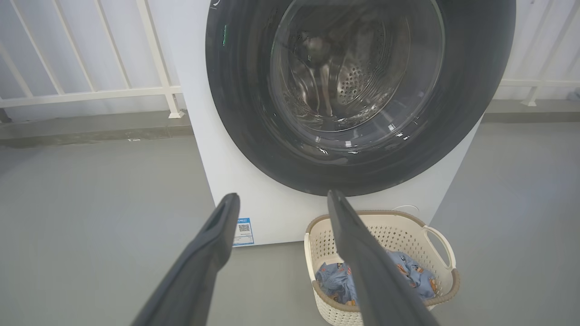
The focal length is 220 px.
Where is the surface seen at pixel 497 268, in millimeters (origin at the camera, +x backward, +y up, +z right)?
(-536, -273, 516)

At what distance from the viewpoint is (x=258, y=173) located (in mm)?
461

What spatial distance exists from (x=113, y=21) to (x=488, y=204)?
60.54 inches

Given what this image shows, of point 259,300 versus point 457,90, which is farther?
point 259,300

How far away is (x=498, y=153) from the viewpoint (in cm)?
98.6

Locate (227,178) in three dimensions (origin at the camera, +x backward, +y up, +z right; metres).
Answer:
(-0.459, -0.041, -0.126)

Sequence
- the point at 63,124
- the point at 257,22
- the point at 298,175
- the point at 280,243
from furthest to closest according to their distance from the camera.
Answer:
the point at 63,124 → the point at 280,243 → the point at 298,175 → the point at 257,22

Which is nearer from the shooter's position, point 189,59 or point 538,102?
point 189,59

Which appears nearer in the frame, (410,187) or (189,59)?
(189,59)

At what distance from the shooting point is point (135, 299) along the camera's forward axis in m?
0.486

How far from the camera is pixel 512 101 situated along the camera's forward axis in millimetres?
1335

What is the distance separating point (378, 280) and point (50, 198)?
112.3 cm

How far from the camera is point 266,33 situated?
32.3 centimetres

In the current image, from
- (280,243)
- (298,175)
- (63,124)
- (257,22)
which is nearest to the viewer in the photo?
(257,22)

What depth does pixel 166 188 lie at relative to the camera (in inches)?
31.80

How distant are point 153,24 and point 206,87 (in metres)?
0.795

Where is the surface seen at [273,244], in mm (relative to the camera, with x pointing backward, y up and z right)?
(-614, -235, -44)

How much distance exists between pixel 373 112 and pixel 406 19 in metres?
0.171

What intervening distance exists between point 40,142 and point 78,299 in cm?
98.6

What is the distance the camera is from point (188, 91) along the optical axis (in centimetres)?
35.8

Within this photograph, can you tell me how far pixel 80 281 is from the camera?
1.701 feet

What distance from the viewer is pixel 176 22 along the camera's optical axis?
1.009ft

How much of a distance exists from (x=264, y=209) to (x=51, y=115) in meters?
1.337
